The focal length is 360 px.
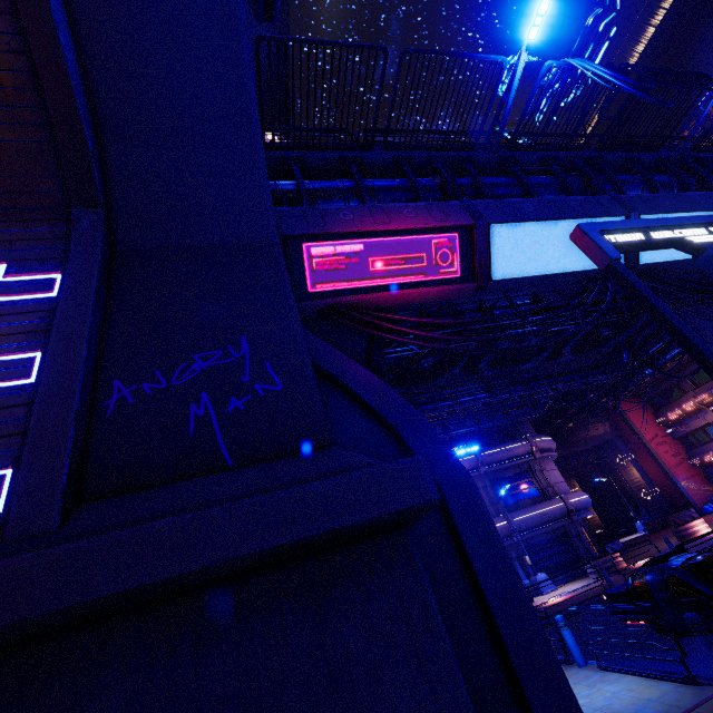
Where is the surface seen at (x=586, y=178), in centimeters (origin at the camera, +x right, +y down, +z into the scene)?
(710, -548, 1100)

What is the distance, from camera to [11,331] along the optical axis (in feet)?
14.5

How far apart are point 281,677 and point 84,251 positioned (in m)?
5.64

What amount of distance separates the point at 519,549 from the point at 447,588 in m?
22.3

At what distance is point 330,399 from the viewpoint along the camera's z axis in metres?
7.33

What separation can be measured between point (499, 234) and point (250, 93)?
246 inches

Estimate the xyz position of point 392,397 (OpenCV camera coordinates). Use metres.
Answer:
(0.73, 0.82, 7.18)

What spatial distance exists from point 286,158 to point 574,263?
8096 millimetres

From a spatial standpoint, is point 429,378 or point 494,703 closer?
point 494,703

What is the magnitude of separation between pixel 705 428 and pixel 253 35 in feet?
236

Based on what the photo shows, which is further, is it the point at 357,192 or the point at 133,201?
the point at 357,192

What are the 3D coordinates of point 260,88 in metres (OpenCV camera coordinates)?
(-2.12, -5.91, 7.86)

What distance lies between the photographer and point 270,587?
2918 millimetres

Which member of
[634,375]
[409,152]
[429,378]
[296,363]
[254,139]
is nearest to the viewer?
[296,363]

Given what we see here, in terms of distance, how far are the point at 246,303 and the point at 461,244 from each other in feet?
18.7

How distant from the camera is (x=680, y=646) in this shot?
21.9 feet

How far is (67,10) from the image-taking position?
5.16 meters

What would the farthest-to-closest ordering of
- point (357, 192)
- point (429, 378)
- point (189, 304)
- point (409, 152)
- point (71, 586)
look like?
point (429, 378), point (409, 152), point (357, 192), point (189, 304), point (71, 586)

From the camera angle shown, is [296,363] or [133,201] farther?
[133,201]

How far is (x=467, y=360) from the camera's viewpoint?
21.1 m

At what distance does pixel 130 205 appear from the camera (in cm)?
572

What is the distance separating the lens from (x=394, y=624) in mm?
2887

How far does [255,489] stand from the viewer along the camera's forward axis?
3418 mm
